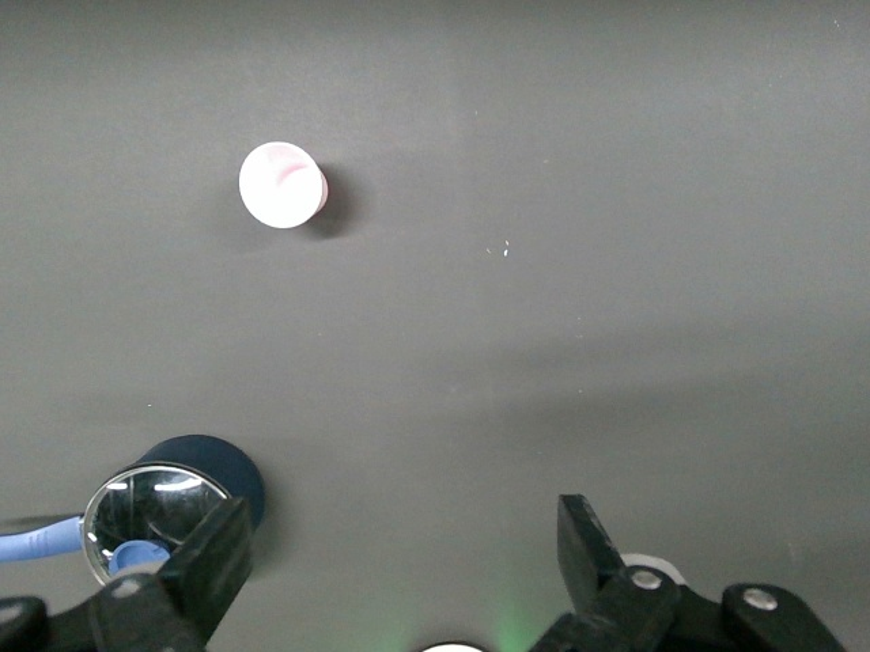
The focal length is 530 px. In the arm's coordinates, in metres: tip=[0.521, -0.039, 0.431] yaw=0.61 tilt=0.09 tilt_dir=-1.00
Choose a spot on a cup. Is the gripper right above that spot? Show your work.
Cup: at (283, 185)
Where the gripper would land: (431, 317)
Offset right in the picture: about -0.138 m
Offset up in the picture: about 0.141 m
Picture right, in the arm's axes = (cos(yaw), sin(yaw)) = (cos(0.61), sin(0.61)) = (0.820, 0.573)
Picture up, in the arm's axes = (-sin(yaw), cos(yaw)) = (-0.573, 0.820)
Move = offset right * picture right + offset up * picture up = -0.138 * (0.820, 0.573) + 0.141 * (-0.573, 0.820) = (-0.194, 0.037) m
Target = tip + move = (0.521, -0.039) + (-0.194, 0.037) = (0.327, -0.002) m
Length of the move = sqrt((-0.194)^2 + 0.037^2) = 0.197 m
Lined up (within 0.02 m)? 0.197 >= 0.02, so no
